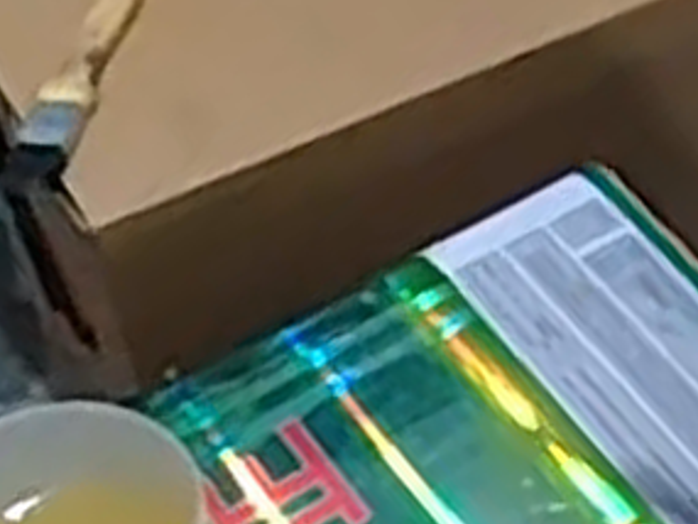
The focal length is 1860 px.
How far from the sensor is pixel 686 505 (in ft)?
2.247

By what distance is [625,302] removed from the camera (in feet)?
2.463

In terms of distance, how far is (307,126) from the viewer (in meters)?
0.877

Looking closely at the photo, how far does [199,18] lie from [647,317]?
10.12 inches

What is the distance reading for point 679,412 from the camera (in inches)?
27.88

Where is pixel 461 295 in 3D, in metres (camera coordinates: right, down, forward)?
(0.045, 0.013, 0.750)

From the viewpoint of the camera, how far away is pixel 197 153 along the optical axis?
82.8 cm

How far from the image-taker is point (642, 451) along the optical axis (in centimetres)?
69.9

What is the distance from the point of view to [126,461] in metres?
0.610

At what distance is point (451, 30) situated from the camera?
917 mm

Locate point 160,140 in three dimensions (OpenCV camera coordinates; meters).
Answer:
(-0.080, -0.052, 0.820)

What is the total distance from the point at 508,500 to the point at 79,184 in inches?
9.42

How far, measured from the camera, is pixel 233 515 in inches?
27.07

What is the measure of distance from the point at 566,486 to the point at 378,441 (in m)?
0.072

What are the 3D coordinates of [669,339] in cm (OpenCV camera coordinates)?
(12.8, 3.1, 73.5)
